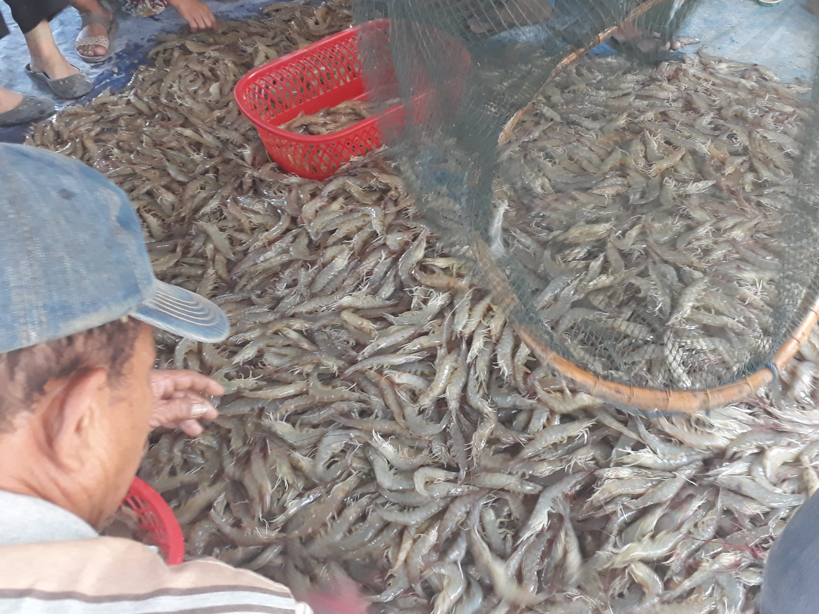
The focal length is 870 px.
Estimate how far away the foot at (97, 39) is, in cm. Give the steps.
Edge pixels: (100, 13), (89, 62)
Physical size ≈ 14.2 cm
Apparent size = √((100 - 89)² + (62 - 13)²) = 50 px
Depth = focal length · physical size / apparent size = 870 · 14.2 / 50 = 247.1 cm
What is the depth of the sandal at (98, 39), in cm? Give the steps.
Edge pixels: (94, 12), (94, 63)
Physical size ≈ 14.2 cm
Apparent size = 63 - 12 = 51 px
Depth = focal length · physical size / apparent size = 870 · 14.2 / 51 = 242.2 cm
